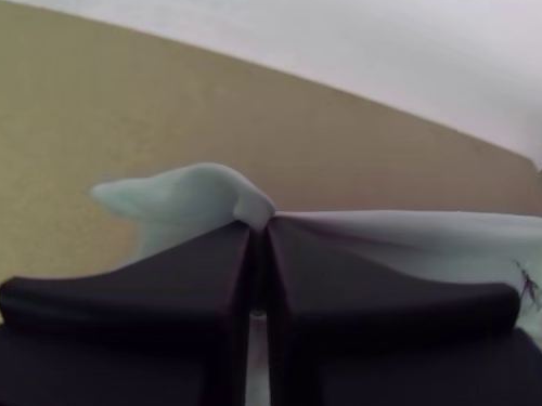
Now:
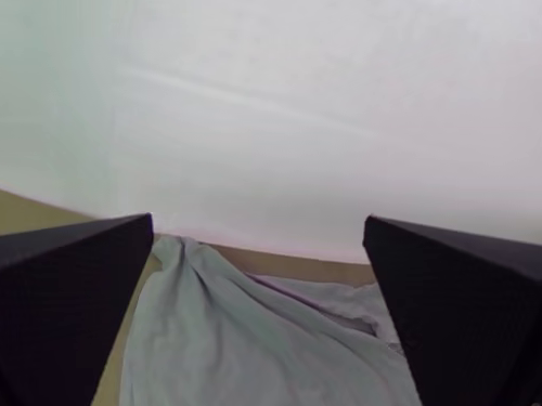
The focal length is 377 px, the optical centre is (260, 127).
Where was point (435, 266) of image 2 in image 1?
on the gripper
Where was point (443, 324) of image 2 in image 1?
on the gripper
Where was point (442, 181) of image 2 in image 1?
[472, 14]
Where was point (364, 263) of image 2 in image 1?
[382, 103]
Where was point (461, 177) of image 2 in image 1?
[490, 16]
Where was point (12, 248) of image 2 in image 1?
on the gripper
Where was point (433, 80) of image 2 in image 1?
out of view
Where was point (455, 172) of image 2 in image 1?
[486, 8]
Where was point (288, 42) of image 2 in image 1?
out of view
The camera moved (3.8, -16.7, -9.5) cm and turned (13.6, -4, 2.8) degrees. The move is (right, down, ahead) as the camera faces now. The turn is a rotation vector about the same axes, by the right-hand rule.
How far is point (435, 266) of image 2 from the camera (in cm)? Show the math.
Match in image 1: it moves with the camera, so can't triangulate
Depth: about 6.9 cm
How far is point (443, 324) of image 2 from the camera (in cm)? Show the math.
Match in image 1: it moves with the camera, so can't triangulate
Depth: about 6.3 cm
